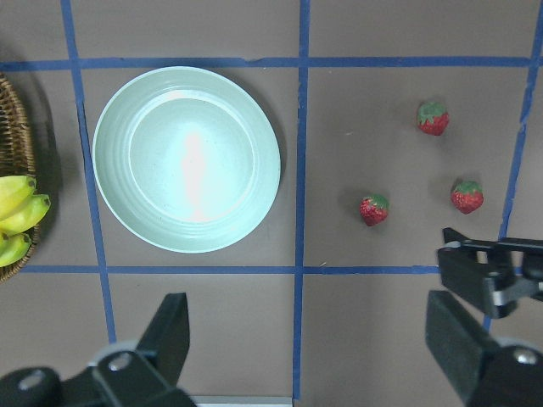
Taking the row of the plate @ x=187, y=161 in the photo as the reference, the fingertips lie below it.
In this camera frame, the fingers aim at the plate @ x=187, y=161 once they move up.
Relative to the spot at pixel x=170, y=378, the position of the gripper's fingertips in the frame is higher.
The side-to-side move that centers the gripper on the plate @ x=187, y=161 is 0.117 m left.
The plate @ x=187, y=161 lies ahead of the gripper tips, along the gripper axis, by 0.285 m.
